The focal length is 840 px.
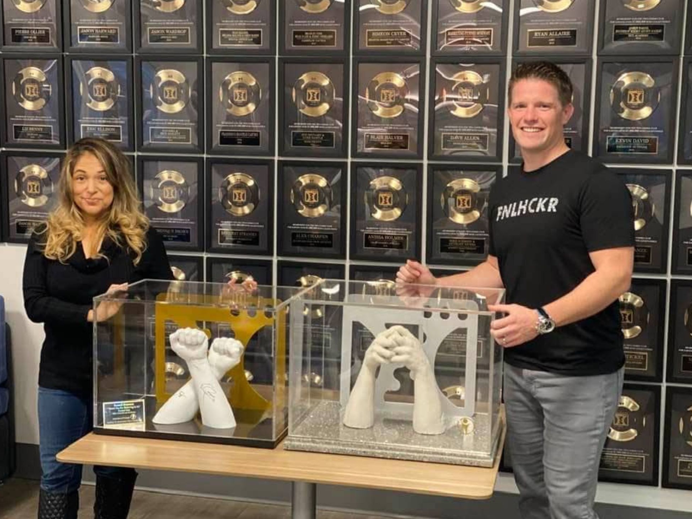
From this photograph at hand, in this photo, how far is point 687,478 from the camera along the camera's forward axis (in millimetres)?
2710

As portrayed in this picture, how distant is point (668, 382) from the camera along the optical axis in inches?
106

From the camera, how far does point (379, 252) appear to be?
9.29 feet

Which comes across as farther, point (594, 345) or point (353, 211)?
point (353, 211)

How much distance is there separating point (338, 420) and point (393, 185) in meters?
1.13

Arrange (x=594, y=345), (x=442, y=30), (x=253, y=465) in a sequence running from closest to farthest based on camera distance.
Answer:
(x=253, y=465) < (x=594, y=345) < (x=442, y=30)

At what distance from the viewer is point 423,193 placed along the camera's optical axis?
2780 mm

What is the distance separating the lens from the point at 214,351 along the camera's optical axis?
186 centimetres

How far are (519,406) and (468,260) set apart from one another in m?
0.69

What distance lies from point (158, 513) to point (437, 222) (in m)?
1.45

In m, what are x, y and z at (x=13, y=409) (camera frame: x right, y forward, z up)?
(-1.29, 3.24, -0.58)

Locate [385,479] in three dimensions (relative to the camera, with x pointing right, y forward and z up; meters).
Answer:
(0.08, 1.65, -0.43)

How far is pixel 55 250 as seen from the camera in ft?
7.36

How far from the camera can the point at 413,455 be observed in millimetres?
1737

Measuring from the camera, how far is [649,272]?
2641mm

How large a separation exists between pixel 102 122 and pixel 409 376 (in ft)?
5.61

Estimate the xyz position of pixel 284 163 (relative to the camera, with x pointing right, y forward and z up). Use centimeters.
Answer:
(-21, 286, 33)

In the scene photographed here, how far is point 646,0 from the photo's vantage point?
255 centimetres

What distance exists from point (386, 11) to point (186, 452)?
63.6 inches

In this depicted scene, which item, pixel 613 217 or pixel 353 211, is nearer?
pixel 613 217

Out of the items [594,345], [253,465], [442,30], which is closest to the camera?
[253,465]

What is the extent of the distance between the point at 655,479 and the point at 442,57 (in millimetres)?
1543
